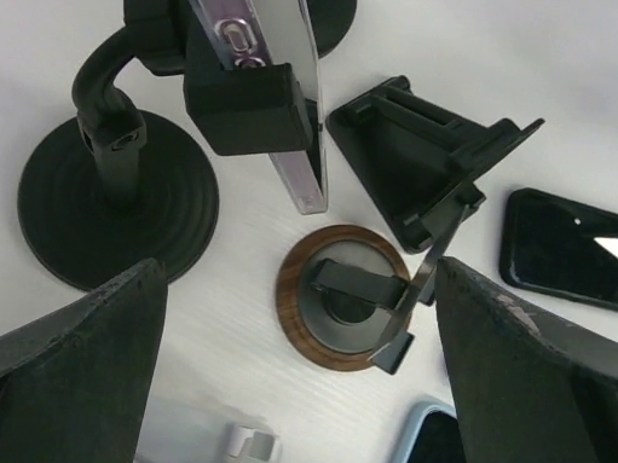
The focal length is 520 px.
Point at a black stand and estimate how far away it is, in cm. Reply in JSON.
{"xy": [416, 186], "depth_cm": 36.2}
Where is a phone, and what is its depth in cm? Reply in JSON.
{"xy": [584, 255], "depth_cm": 39.2}
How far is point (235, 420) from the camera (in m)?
0.306
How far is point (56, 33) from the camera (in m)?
0.317
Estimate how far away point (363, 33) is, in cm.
38.1
